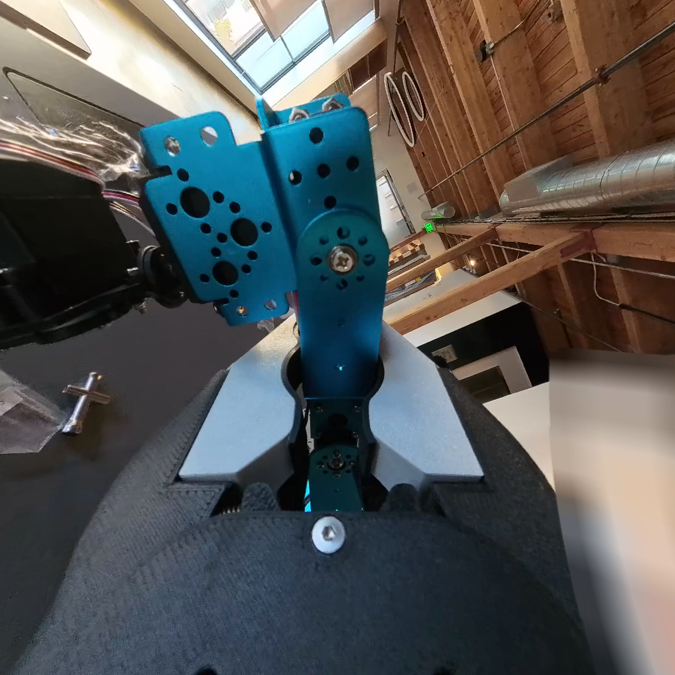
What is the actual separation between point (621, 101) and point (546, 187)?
2.203 feet

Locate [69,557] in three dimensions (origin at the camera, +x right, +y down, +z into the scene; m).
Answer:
(-0.153, 0.126, 0.162)

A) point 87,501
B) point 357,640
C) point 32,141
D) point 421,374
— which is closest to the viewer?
point 357,640

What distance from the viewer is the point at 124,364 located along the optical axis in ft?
0.78

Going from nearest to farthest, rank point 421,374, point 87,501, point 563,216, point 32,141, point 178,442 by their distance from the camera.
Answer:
point 178,442 < point 421,374 < point 87,501 < point 32,141 < point 563,216

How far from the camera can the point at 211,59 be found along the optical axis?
394.6cm

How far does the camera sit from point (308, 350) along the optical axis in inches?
3.60

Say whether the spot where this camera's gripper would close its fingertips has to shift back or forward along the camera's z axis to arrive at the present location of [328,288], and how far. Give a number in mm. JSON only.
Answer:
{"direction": "back", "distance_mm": 73}

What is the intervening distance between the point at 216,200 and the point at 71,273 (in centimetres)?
4.8

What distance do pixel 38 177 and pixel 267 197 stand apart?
0.207 feet

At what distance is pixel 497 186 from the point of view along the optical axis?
15.046 feet

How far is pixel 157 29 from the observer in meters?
3.28

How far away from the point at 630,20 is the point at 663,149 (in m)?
1.29

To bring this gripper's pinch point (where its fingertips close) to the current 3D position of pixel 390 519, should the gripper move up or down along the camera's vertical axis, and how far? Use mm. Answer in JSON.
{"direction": "down", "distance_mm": 48}

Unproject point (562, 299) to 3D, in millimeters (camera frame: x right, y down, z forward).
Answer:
(3772, -634, 4751)

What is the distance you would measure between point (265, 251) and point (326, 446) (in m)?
0.07

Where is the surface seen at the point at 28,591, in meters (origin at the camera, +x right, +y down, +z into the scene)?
(-0.157, 0.129, 0.144)

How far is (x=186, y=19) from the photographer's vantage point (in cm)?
334.4

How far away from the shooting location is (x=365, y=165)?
2.74 inches

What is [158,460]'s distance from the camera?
67 mm

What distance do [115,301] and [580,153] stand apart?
441.7cm

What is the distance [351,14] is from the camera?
469.8 centimetres

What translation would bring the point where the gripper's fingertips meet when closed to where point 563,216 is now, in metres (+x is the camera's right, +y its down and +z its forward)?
(2.518, -1.333, 2.998)

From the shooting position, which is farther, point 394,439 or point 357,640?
point 394,439

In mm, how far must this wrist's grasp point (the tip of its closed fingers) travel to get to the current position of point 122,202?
258

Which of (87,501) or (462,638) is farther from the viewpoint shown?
(87,501)

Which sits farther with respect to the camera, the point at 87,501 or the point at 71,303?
the point at 87,501
